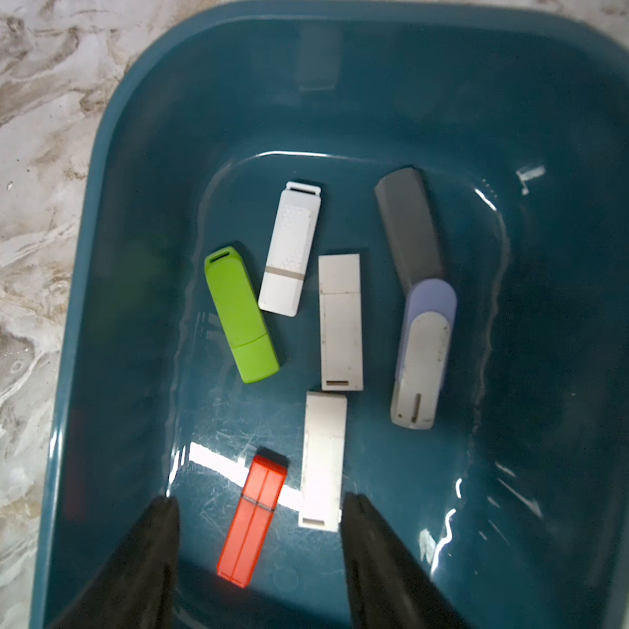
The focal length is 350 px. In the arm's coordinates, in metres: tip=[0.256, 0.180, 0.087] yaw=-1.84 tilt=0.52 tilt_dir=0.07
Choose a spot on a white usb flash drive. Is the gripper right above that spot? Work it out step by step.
White usb flash drive: pixel (299, 206)
Where the gripper would land: (292, 433)
Gap right in the image: about 0.004 m
Gap up in the image: about 0.095 m
Image right, in the arm's axes = (cos(yaw), sin(yaw)) = (cos(-1.84), sin(-1.84)) = (-0.266, -0.964)
Image up, in the arm's axes = (-sin(yaw), cos(yaw)) = (0.964, -0.266)
Move = gap right * image right + gap up * image up = 0.004 * (-0.266, -0.964) + 0.095 * (0.964, -0.266) = (0.091, -0.029) m
Target = tip + move = (0.256, 0.180) + (0.091, -0.029) = (0.347, 0.151) m
Length of the move = sqrt(0.091^2 + (-0.029)^2) = 0.096 m
Lined up (within 0.02 m)? 0.096 >= 0.02, so no
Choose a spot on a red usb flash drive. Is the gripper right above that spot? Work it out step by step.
Red usb flash drive: pixel (267, 475)
Where the gripper would land: (292, 433)
Gap right in the image: about -0.010 m
Gap up in the image: about -0.017 m
Image right, in the arm's axes = (cos(yaw), sin(yaw)) = (cos(-1.84), sin(-1.84)) = (-0.266, -0.964)
Image up, in the arm's axes = (-sin(yaw), cos(yaw)) = (0.964, -0.266)
Move = gap right * image right + gap up * image up = -0.010 * (-0.266, -0.964) + (-0.017) * (0.964, -0.266) = (-0.014, 0.014) m
Target = tip + move = (0.256, 0.180) + (-0.014, 0.014) = (0.242, 0.194) m
Length of the move = sqrt((-0.014)^2 + 0.014^2) = 0.01980 m
Lined up (within 0.02 m)? 0.01980 < 0.02, so yes
